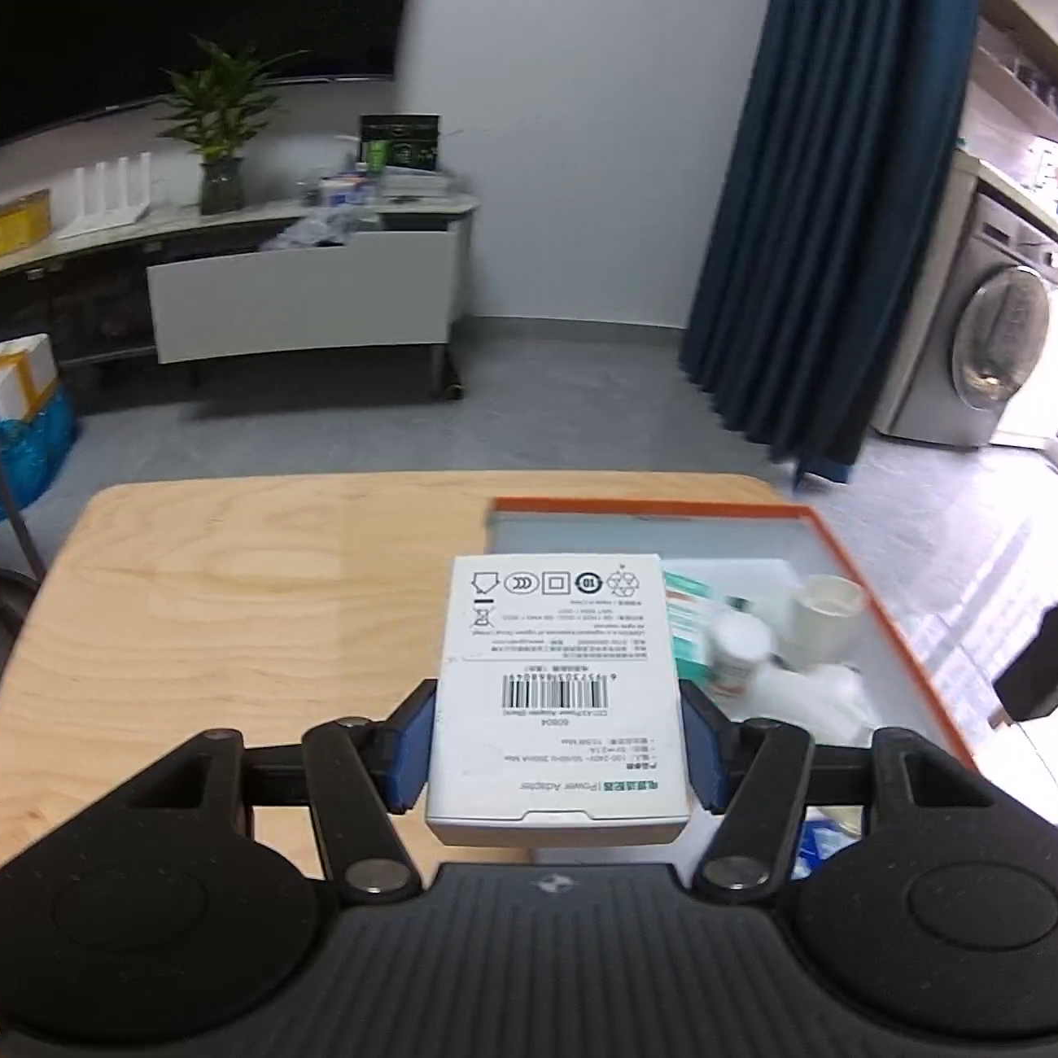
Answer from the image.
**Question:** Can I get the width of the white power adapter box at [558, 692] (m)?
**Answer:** About 0.055 m.

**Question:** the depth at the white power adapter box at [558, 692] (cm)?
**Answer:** About 13.4 cm.

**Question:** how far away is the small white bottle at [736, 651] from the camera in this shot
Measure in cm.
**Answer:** About 28.6 cm.

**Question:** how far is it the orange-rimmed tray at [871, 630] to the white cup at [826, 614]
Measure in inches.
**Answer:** About 2.6 in.

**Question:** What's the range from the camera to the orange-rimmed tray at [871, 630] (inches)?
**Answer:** About 13.7 in.

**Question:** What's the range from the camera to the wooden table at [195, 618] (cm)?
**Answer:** About 31.7 cm.

